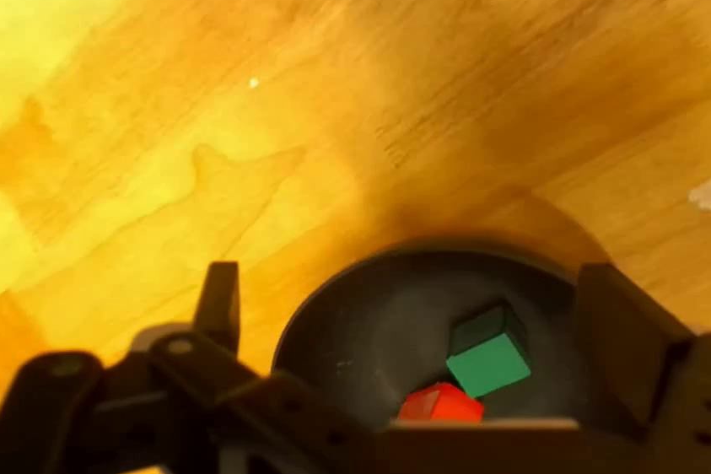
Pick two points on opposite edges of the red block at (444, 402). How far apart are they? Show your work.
Actual size: about 4.0 cm
Endpoints: (404, 402), (479, 402)
Size in the image = 479 - 404 = 75 px
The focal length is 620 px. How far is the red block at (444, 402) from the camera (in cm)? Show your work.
Distance = focal length * actual size / size in the image = 620 * 4.0 / 75 = 33.1 cm
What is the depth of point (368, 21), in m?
0.286
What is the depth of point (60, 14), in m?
0.334
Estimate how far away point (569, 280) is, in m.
0.248
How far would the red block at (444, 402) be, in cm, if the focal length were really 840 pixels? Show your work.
Distance = focal length * actual size / size in the image = 840 * 4.0 / 75 = 44.8 cm
